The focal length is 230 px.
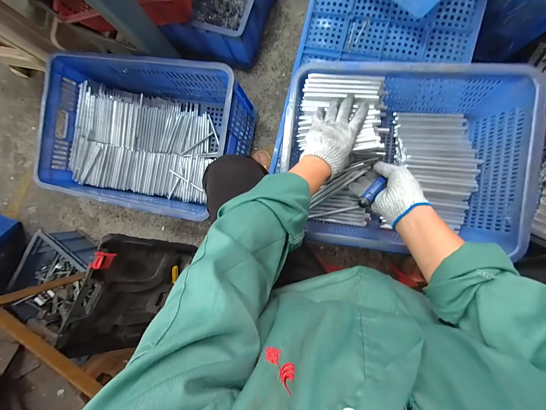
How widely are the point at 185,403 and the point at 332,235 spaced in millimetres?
357

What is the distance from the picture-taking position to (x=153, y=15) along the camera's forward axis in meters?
0.682

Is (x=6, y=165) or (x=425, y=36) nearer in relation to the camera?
(x=425, y=36)

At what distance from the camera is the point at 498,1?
56.4cm

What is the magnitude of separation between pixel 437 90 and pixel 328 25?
0.308 meters

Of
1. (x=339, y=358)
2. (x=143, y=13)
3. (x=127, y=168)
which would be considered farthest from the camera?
(x=127, y=168)

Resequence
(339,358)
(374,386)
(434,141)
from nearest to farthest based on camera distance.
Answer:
1. (374,386)
2. (339,358)
3. (434,141)

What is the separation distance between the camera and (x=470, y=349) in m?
0.212

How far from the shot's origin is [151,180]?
2.764 ft

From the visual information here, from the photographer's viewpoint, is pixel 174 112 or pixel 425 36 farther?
pixel 174 112

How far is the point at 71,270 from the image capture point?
888 millimetres

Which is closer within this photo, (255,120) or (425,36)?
(425,36)

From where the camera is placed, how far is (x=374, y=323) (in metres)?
0.239

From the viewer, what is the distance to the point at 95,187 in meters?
0.834

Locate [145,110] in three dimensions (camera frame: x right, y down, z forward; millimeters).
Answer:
(-455, -339, 823)

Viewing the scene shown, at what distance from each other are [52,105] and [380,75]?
97.6cm

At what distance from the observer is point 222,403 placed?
0.141 m

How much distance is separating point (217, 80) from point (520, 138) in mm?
712

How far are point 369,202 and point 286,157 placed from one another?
178mm

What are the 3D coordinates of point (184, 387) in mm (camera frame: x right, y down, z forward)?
(-52, 106, 133)

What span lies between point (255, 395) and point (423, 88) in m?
0.622

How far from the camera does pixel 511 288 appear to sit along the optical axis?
0.244 m

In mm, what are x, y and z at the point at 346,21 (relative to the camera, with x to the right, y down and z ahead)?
(182, -456, 573)
